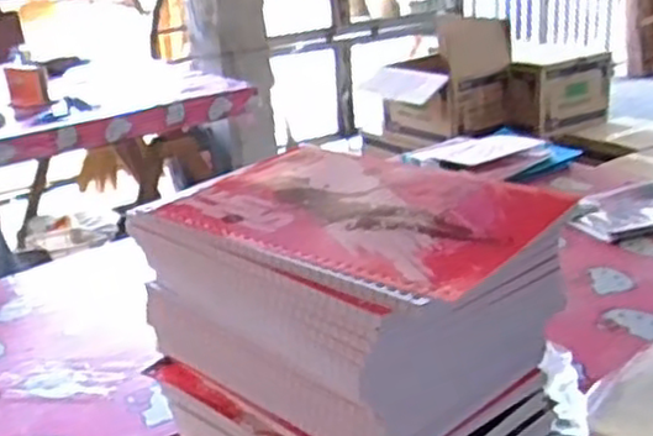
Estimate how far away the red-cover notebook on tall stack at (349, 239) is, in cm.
45.7
